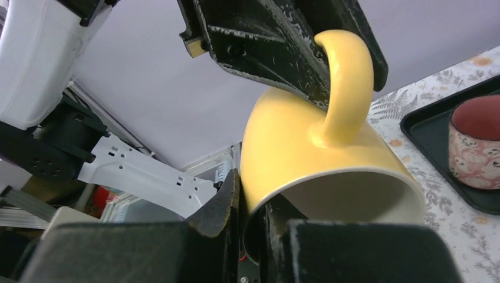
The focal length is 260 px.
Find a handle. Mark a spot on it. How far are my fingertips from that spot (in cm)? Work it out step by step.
Where the fingertips would meet: pixel (250, 175), depth ≈ 14.9 cm
Handle: pixel (346, 49), depth ≈ 8.4 cm
Forward = object depth - fingertip depth = 8.4 - 14.9 = -6.5 cm
Right of the fingertips ≈ 3.2 cm
Down from the fingertips ≈ -5.0 cm
Distance = √(forward² + right² + down²) = √((-6.5)² + 3.2² + (-5.0)²) = 8.8 cm
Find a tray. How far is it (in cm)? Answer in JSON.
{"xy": [424, 124], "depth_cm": 50.7}
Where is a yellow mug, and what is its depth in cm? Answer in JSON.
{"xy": [318, 159], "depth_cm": 9.1}
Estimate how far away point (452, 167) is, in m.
0.400
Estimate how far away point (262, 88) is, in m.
0.652
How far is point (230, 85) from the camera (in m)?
0.639
